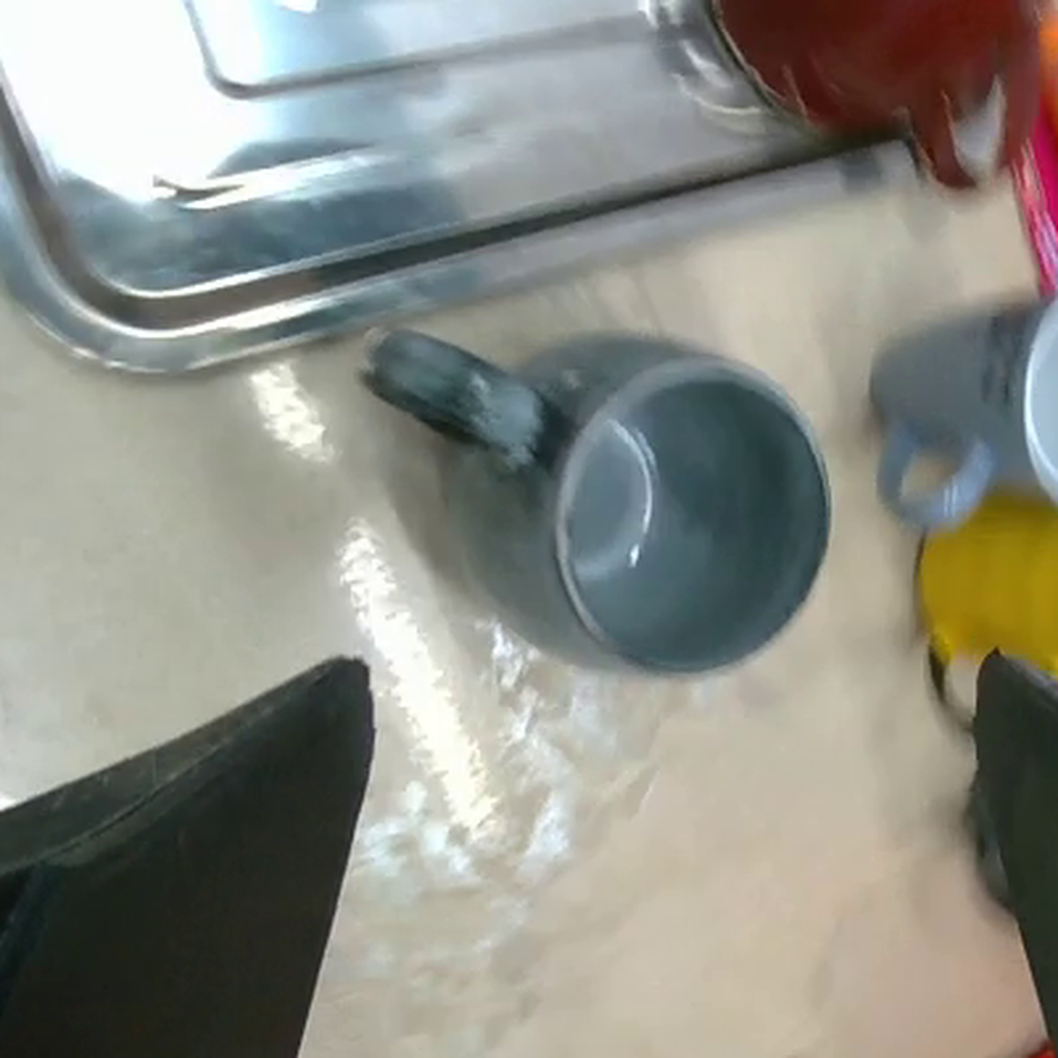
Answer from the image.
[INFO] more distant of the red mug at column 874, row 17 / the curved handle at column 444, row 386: the red mug
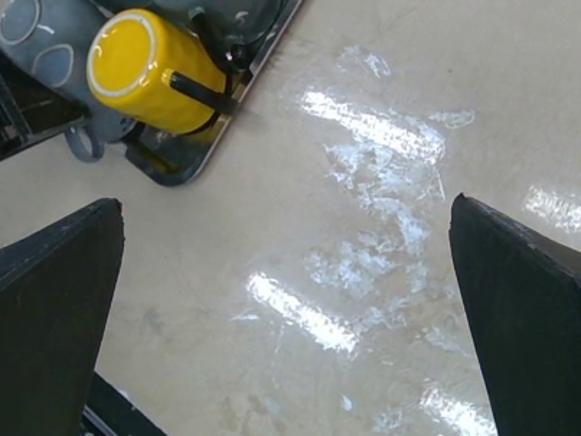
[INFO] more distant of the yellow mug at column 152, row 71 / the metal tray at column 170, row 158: the metal tray
